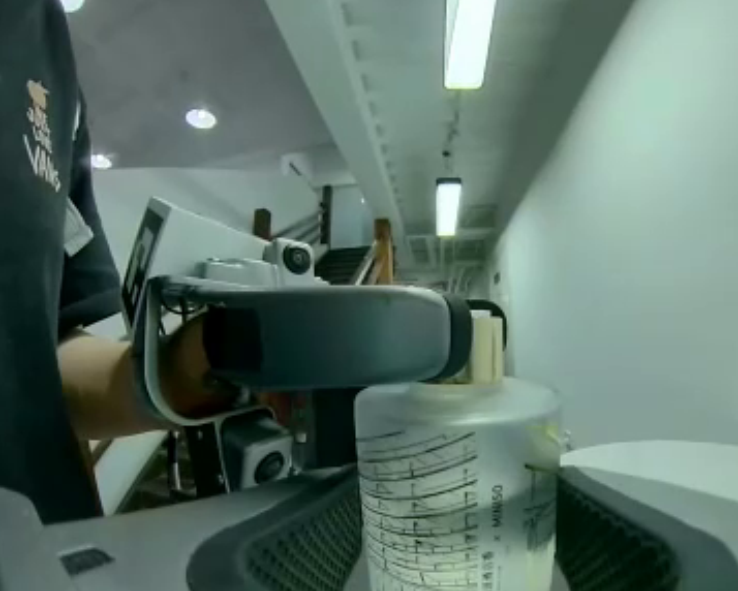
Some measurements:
How far into the scene is the point at (x=612, y=96), counting from the camera?
0.97 meters
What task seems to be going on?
A hand-held gripper seems to be grasping or holding a translucent container with printed markings.
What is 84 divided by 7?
It's 12
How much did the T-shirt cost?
I can't tell the shirt's price from the photo.
More than 0.17 meters between the camera and the bottle located at (x=459, y=503)?
no
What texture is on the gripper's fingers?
A mesh-like grid of small holes
